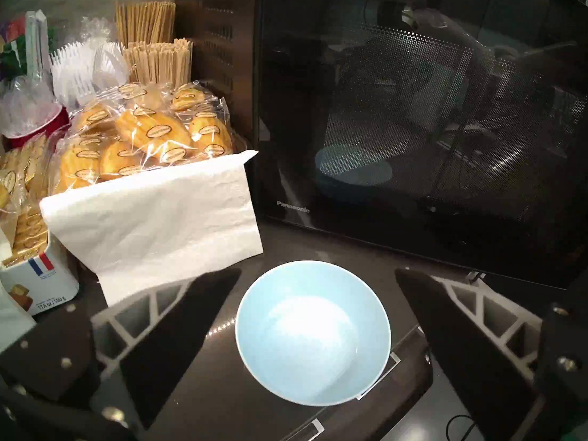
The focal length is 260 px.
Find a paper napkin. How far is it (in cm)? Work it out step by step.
Location: (155, 222)
Edges: (71, 253), (252, 206)
Span in pixels = √((252 - 71)² + (253 - 206)²) = 187 px
Actual span ≈ 16.3 cm
Distance from the camera = focal length · actual span / span in pixels = 260 · 16.3 / 187 = 22.7 cm
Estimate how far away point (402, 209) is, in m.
0.312
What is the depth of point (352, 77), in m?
0.239
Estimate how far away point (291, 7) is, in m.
0.196
